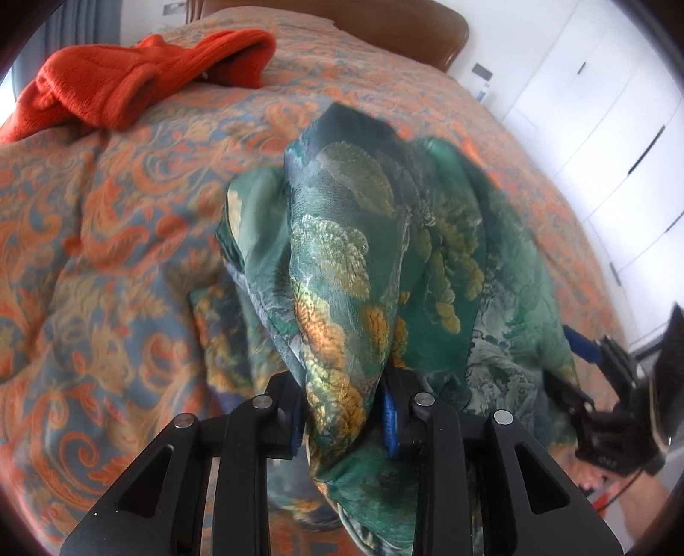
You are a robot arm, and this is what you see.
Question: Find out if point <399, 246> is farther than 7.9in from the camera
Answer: no

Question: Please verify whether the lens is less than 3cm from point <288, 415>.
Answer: no

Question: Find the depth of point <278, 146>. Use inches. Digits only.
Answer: 12.1

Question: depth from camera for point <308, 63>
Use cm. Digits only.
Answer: 54.7

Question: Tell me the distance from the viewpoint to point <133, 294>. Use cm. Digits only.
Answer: 16.6

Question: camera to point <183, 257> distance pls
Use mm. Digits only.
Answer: 204

